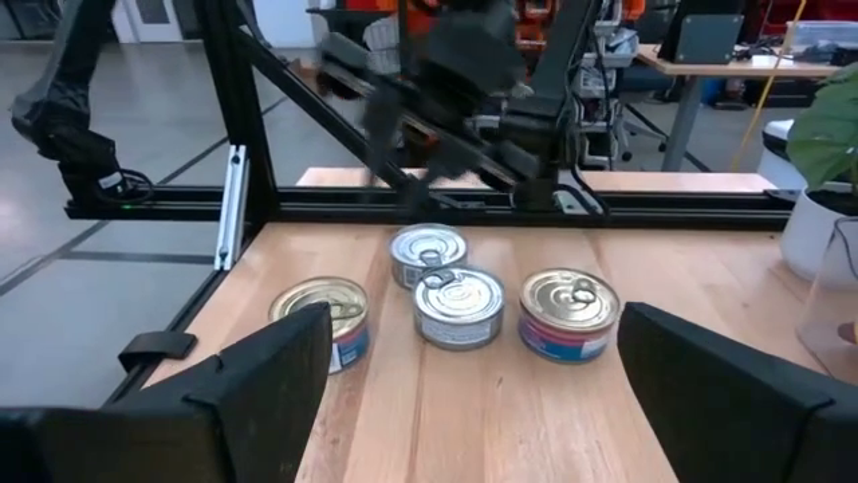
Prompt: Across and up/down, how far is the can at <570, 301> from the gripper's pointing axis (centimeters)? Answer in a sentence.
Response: Aligning the claw with the can at <570, 301> in the gripper frame takes 11.1 cm right and 12.6 cm down.

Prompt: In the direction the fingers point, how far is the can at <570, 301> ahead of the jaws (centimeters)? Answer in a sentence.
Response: Ignoring sideways offset, the can at <570, 301> is ahead of the fingertips along the gripper's axis by 24.1 cm.

